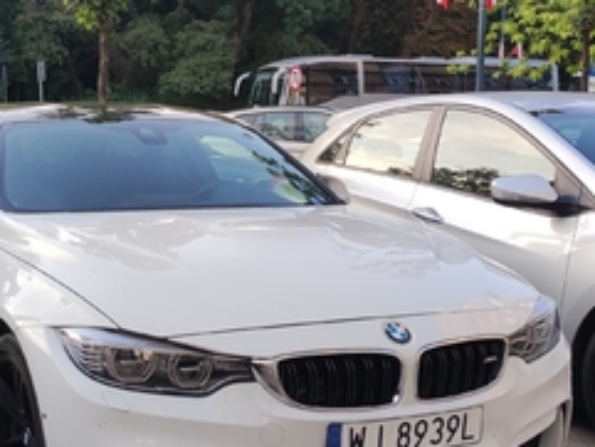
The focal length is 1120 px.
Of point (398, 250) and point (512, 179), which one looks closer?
point (398, 250)

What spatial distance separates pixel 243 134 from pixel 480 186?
128 cm

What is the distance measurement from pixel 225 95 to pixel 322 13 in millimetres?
4237

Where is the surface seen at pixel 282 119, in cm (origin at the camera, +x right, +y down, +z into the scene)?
(-19, -125, 1390)

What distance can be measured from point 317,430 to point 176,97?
1380 inches

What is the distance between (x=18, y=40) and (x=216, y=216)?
116 ft

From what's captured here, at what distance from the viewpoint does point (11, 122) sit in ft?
15.9

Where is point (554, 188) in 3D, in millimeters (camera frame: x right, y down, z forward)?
(1175, -152, 5247)

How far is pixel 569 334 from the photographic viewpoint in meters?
5.12

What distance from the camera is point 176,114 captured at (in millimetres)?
5362

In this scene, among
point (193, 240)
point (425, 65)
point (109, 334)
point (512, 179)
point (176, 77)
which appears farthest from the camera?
point (176, 77)

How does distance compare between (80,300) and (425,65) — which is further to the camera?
(425,65)

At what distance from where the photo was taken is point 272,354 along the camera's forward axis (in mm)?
3325

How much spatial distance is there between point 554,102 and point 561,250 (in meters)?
1.11

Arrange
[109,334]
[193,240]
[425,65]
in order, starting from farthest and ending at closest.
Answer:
[425,65], [193,240], [109,334]

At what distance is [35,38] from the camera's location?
3701 cm

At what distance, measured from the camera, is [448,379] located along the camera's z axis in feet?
11.8

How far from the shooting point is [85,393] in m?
3.27

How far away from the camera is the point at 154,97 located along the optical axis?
39324 mm

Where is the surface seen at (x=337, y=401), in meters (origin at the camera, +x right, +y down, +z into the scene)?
(0.12, 0.54, 3.40)

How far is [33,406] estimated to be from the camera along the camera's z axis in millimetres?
3467

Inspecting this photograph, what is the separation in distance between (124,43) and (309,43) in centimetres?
668

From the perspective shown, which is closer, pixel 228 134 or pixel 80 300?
pixel 80 300
